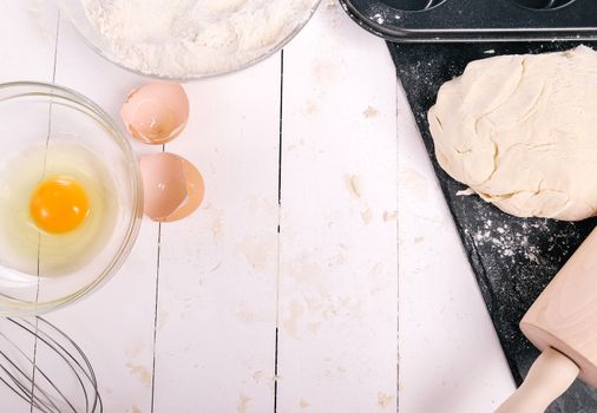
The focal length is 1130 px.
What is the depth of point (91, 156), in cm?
74.2
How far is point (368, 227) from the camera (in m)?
0.765
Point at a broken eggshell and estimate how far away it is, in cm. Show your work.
Location: (170, 187)
Endpoints: (157, 153), (182, 218)
Span in pixels = sqrt((182 - 157)^2 + (218 - 153)^2) = 70 px
True span ≈ 4.6 cm
Depth = focal length * true span / span in pixels = 1130 * 4.6 / 70 = 74.3 cm
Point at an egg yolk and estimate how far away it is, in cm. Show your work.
Location: (59, 204)
Endpoints: (32, 217), (85, 192)
Span in pixels = sqrt((85 - 32)^2 + (217 - 192)^2) = 59 px
True span ≈ 3.8 cm
Depth = focal length * true span / span in pixels = 1130 * 3.8 / 59 = 72.8 cm
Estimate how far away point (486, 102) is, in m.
0.728
